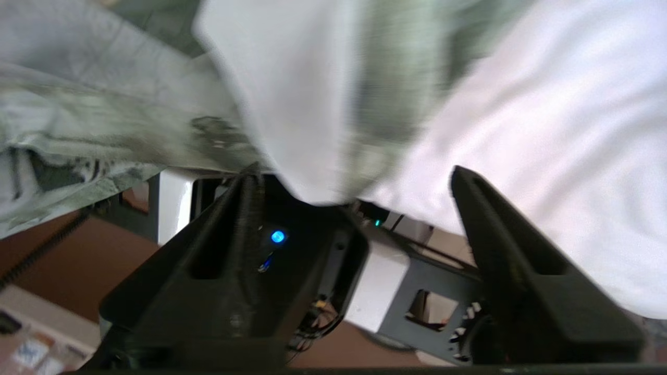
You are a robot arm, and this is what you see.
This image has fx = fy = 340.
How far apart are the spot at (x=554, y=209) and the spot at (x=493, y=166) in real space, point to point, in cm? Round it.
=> 6 centimetres or so.
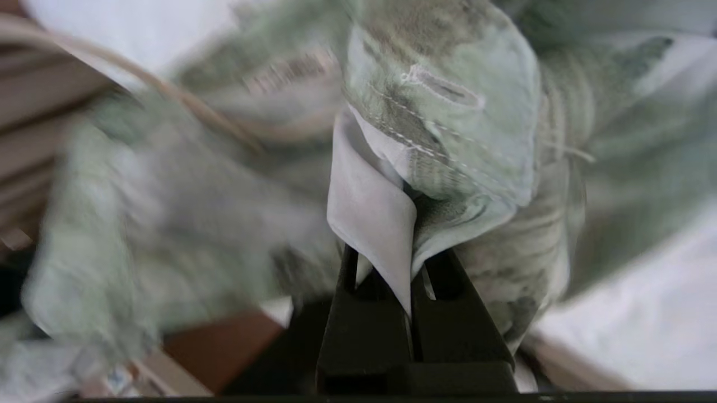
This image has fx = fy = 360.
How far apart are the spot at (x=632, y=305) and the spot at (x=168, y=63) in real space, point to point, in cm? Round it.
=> 49 centimetres or so.
